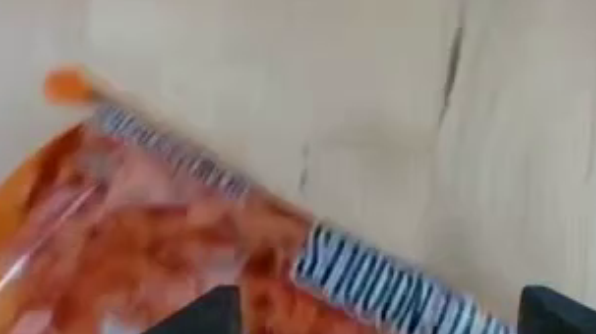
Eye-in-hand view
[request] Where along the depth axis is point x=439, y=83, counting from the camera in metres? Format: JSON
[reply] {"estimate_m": 0.175}
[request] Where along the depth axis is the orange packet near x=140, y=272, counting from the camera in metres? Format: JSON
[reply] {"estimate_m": 0.129}
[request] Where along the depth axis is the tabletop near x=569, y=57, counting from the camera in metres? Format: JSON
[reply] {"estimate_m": 0.182}
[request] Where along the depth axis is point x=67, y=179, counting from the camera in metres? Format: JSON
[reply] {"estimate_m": 0.131}
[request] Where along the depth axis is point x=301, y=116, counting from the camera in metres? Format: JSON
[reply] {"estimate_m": 0.169}
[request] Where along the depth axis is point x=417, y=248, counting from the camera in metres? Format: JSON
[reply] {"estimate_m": 0.167}
